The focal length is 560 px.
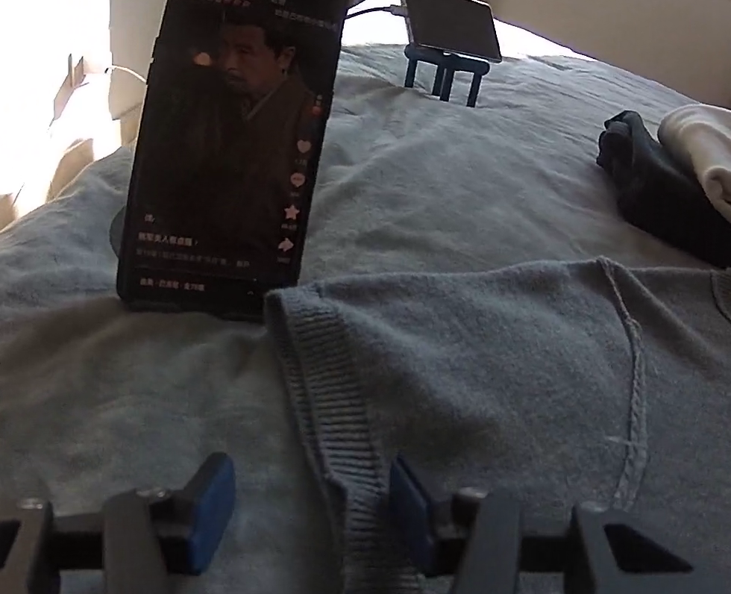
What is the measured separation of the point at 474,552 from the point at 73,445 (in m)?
0.12

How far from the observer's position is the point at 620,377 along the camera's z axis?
22.8 cm

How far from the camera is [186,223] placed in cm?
21.2

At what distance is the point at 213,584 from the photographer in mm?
125

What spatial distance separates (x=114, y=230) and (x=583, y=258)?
10.22 inches

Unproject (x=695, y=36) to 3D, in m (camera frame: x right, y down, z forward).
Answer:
(1.467, -1.153, 1.932)

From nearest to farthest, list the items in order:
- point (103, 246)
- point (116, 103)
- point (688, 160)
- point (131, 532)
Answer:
point (131, 532), point (103, 246), point (688, 160), point (116, 103)

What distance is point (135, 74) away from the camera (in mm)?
1305

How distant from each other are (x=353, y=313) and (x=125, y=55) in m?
1.36

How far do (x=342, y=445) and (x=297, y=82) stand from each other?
146mm

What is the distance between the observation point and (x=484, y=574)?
70mm

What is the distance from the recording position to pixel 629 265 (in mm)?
327

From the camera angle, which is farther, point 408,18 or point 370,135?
point 408,18

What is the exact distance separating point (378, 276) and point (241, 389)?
86 millimetres

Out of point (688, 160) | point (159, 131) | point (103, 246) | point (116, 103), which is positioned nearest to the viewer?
point (159, 131)

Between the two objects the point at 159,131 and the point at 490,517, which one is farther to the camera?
the point at 159,131

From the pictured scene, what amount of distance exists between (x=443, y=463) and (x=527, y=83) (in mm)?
697

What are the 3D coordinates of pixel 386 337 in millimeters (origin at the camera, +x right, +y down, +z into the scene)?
(8, 15, 209)

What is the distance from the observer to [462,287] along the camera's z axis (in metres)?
0.26

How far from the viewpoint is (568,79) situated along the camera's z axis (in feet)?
2.82

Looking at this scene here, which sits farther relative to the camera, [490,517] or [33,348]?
[33,348]

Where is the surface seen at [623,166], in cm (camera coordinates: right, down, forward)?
(21.2, -10.8, 41.4)

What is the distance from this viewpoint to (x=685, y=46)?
1.97m
